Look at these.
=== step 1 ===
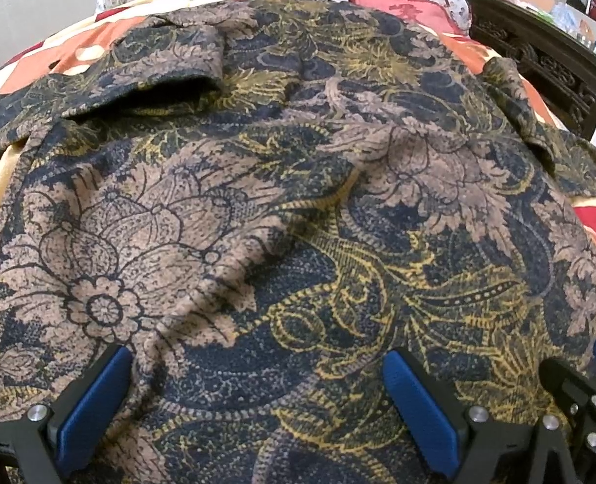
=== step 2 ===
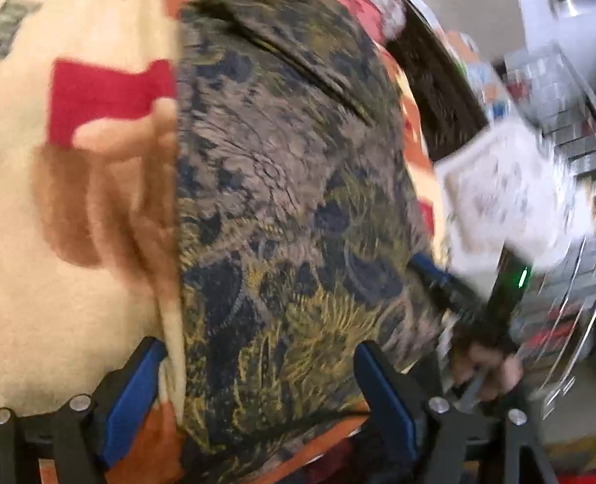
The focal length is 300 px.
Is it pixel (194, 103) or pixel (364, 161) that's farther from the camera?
Pixel (364, 161).
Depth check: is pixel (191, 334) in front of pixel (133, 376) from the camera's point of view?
No.
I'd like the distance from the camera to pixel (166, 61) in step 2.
~5.8 in.
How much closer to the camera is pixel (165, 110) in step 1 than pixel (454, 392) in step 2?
6.0 in.
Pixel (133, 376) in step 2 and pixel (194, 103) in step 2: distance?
~5.9 in.
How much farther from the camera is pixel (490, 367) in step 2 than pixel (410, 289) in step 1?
6.8 in.
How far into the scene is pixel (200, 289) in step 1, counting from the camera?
~4.2 in.
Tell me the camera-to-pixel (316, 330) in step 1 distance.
~4.3 in.
